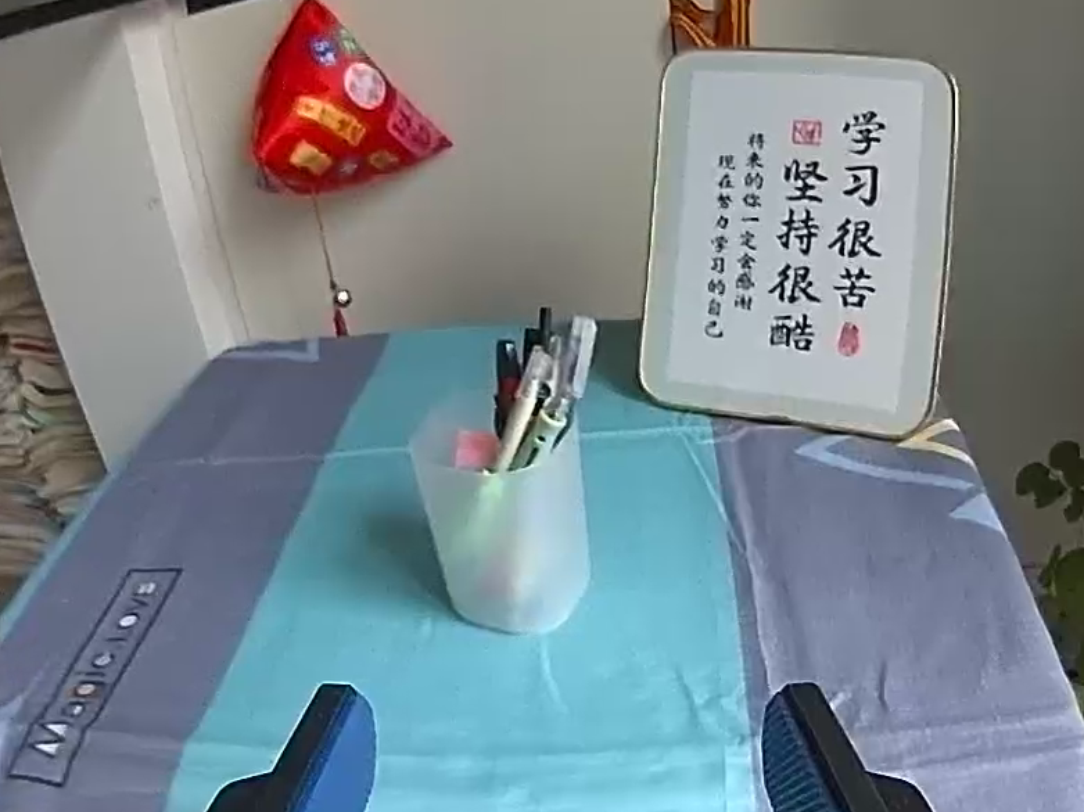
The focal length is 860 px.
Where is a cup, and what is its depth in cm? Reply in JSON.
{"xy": [506, 530], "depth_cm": 37.1}
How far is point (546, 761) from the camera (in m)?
0.341
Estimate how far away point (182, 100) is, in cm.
80.4
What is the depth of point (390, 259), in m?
0.893
